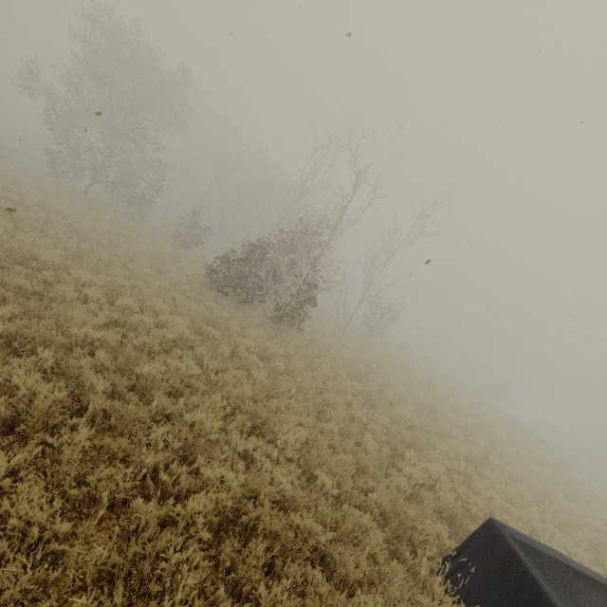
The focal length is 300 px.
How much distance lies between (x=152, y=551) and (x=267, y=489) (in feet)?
6.61

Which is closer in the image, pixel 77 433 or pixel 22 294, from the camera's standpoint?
pixel 77 433

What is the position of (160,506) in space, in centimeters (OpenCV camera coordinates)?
(-194, 276, 412)

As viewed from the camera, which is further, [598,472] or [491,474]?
[598,472]

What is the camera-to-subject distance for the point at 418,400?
52.0ft

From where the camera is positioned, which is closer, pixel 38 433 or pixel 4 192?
pixel 38 433

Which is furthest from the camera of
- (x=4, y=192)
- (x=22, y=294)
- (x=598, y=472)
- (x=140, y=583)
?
(x=598, y=472)

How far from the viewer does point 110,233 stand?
17.5 meters

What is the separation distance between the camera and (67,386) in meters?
4.87

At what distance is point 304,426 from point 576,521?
9548mm

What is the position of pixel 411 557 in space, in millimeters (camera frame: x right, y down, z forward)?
(1803, 4248, 5082)

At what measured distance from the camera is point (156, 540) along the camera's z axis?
11.3 feet

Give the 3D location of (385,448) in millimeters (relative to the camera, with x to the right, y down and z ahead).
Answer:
(2296, 4047, 8492)

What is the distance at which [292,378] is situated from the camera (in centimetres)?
986

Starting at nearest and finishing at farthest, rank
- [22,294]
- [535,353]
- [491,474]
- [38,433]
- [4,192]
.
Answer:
[38,433] < [22,294] < [491,474] < [4,192] < [535,353]

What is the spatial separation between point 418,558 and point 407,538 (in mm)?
432

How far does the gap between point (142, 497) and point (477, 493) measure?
8478mm

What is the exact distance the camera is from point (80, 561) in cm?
316

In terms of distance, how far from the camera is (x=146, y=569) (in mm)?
3143

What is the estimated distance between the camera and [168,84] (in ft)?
77.7

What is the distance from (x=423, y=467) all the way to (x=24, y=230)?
49.2 ft

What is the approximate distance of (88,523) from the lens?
343cm
